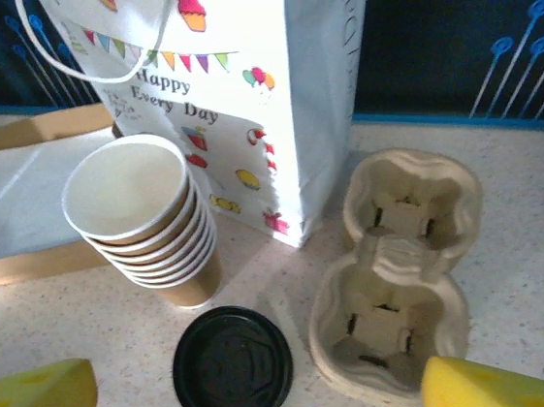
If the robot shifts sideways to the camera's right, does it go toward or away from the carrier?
Toward
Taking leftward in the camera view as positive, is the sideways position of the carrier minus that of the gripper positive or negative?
Negative
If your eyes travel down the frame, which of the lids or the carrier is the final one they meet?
The lids
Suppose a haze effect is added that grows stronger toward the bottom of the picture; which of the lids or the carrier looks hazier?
The lids
